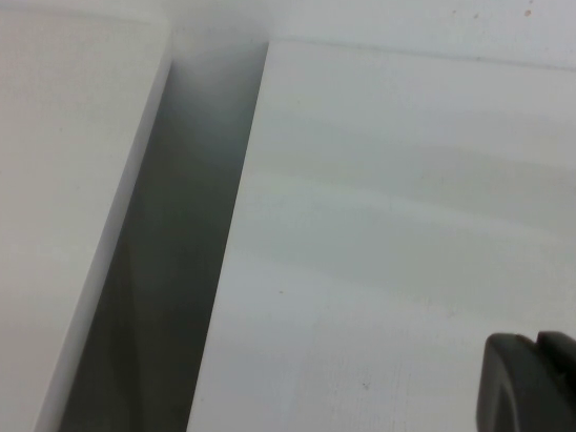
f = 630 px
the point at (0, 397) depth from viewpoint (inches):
10.9
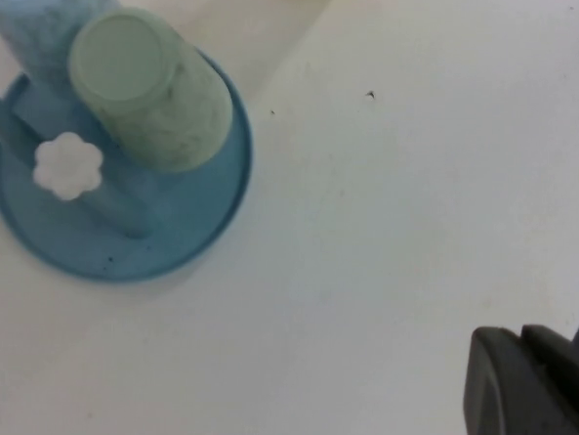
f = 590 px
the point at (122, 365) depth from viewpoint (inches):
15.8
